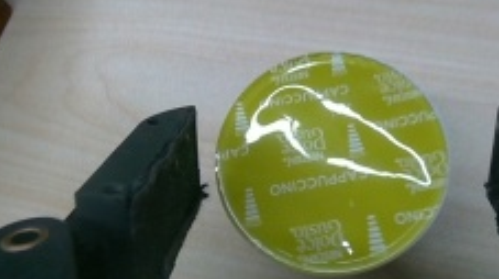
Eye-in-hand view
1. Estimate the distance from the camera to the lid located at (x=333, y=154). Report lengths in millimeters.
Approximately 109 mm.
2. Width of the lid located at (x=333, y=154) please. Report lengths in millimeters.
Maybe 45 mm.
